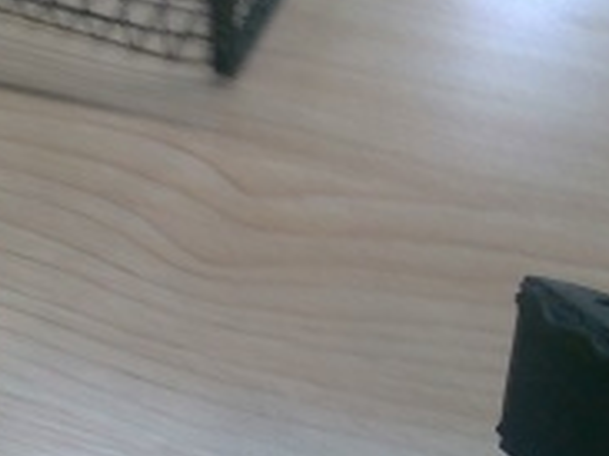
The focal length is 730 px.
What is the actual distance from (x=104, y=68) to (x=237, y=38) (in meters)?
0.043

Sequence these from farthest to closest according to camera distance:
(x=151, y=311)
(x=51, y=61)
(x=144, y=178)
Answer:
(x=51, y=61) → (x=144, y=178) → (x=151, y=311)

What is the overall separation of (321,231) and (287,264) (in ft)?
0.045

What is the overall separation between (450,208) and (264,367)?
2.68 inches

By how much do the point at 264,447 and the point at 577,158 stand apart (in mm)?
120

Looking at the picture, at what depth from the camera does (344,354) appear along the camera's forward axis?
0.162 metres

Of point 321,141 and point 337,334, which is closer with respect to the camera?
point 337,334

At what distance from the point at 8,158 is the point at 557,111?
156 millimetres

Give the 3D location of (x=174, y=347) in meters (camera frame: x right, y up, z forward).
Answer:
(-0.029, -0.027, 0.159)

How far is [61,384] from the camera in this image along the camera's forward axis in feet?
0.489

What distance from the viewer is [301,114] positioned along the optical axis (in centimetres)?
21.4

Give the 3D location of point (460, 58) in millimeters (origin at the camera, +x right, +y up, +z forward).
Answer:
(46, 52, 237)

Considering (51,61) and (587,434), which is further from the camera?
(51,61)

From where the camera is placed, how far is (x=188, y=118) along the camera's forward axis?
0.210 metres

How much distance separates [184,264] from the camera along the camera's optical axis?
17.5 cm

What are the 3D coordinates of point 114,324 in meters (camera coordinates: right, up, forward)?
(-0.044, -0.022, 0.161)

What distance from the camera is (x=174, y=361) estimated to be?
15.6 cm

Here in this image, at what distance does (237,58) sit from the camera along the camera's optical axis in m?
0.223

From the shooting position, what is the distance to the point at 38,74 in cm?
21.9

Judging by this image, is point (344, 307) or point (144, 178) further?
point (144, 178)

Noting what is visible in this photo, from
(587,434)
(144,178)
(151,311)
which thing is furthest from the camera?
(144,178)

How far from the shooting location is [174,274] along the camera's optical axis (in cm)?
17.2

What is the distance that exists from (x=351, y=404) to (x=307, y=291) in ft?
0.100
